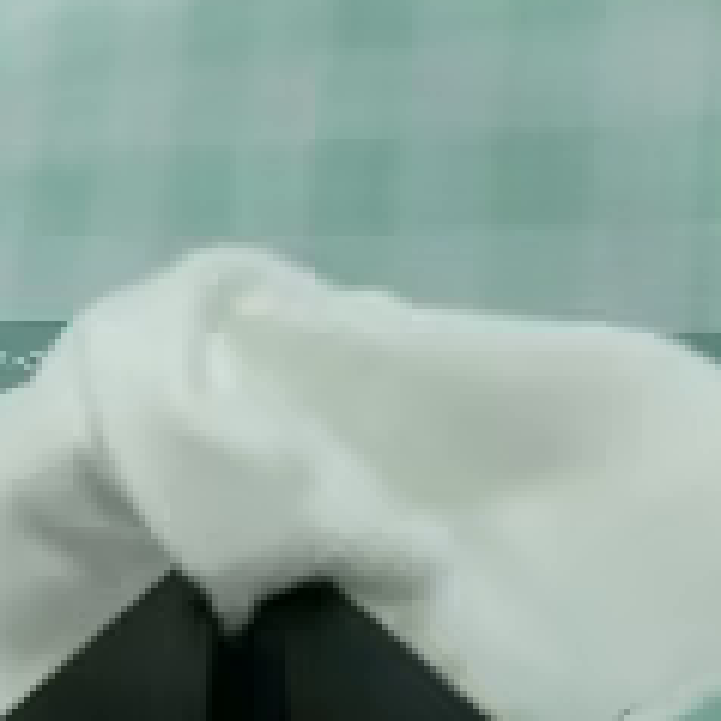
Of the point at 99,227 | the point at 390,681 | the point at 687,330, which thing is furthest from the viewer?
the point at 99,227

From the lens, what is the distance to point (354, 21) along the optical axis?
0.588 m

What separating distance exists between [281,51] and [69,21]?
13.0cm

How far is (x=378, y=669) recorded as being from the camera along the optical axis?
15.0 cm

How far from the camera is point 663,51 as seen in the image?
520mm

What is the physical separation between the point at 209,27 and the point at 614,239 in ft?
0.738

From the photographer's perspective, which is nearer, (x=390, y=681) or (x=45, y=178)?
(x=390, y=681)

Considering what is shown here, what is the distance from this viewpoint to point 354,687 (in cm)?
14.5

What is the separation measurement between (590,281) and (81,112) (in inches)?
10.70

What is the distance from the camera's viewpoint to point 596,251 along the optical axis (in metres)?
0.513

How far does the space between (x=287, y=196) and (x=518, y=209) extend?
0.344 feet

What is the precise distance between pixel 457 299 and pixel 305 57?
0.449 ft

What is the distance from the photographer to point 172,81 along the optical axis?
0.629m

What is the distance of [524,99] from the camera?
1.776 feet

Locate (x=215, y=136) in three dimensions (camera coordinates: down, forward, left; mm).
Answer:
(-100, 610, 64)

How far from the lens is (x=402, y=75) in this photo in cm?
57.0

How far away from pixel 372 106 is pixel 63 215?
164 millimetres

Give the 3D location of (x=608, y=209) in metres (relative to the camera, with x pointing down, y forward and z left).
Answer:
(-0.055, 0.515, -0.090)

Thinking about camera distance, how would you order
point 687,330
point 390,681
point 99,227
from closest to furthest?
point 390,681, point 687,330, point 99,227

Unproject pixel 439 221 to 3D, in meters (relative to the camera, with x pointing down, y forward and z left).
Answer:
(-0.055, 0.547, -0.031)

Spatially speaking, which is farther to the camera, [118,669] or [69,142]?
[69,142]

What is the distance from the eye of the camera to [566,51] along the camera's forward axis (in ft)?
1.766
